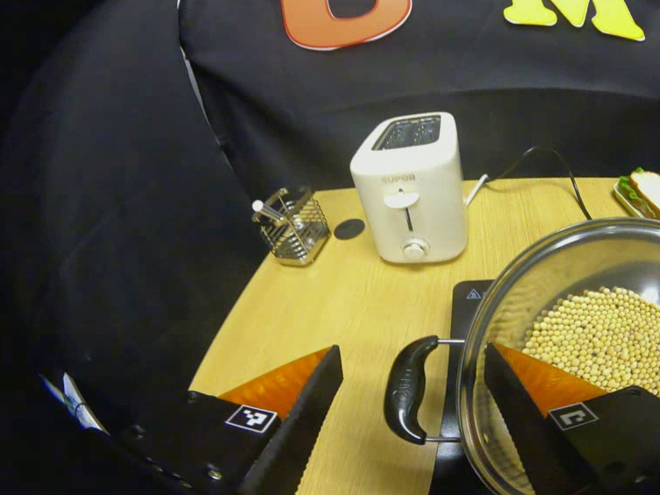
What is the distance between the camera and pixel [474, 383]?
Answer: 11.9 cm
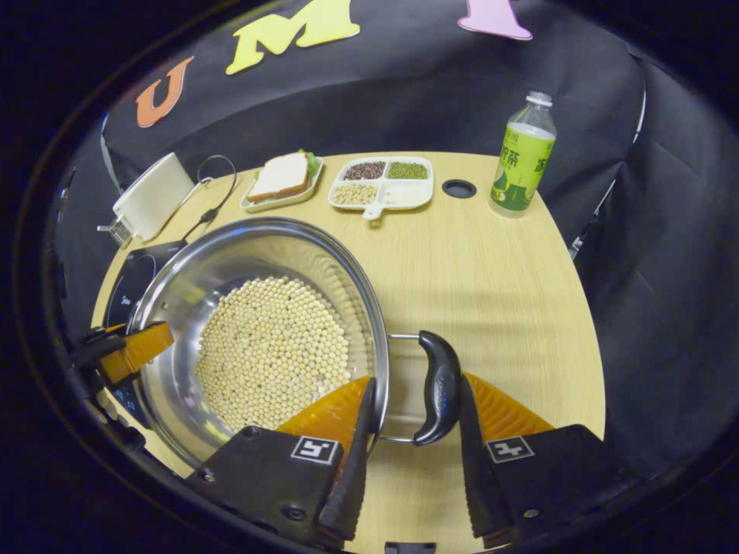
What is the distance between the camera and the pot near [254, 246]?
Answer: 22.7 cm
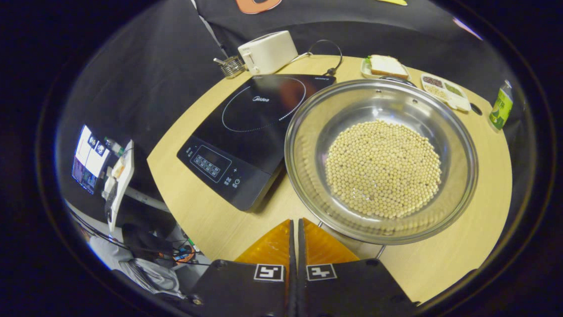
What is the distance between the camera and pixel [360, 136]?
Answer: 23.3 cm
